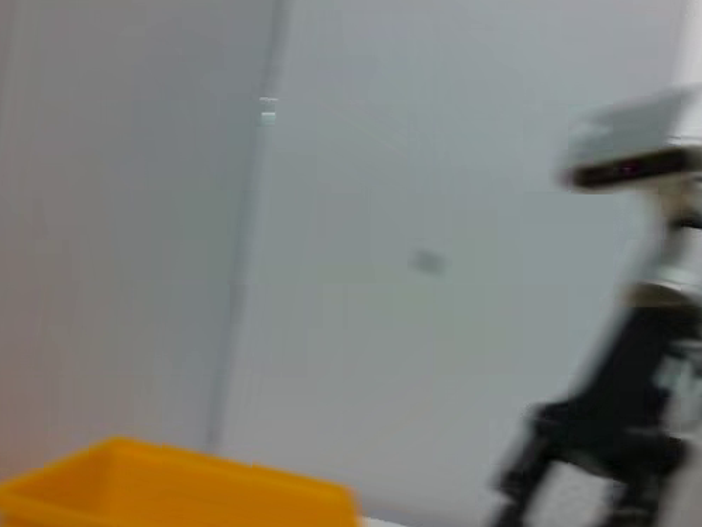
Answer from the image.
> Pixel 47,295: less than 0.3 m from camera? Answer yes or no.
No
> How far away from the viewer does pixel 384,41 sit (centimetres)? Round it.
88 cm
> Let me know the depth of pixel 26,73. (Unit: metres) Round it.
0.55 m
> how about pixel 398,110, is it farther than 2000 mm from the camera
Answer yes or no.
No
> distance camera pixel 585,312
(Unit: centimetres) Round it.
85 cm
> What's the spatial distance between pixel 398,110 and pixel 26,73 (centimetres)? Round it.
42 cm
